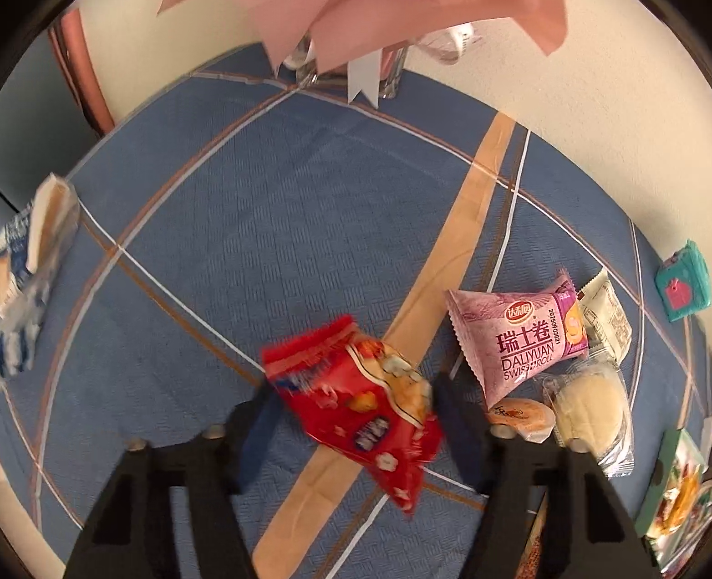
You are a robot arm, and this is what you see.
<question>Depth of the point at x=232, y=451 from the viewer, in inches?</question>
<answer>The camera is 2.5 inches from the point at x=232, y=451.</answer>
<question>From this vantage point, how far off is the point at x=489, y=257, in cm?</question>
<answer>Estimated at 17.7 centimetres.</answer>
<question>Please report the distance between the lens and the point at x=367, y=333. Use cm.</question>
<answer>About 15.0 centimetres from the camera.</answer>
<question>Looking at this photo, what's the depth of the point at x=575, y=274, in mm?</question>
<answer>The depth is 183 millimetres.</answer>
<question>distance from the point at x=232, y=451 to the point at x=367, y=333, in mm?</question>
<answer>About 98 millimetres, straight-line.</answer>
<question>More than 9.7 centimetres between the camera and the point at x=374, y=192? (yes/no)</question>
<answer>Yes</answer>
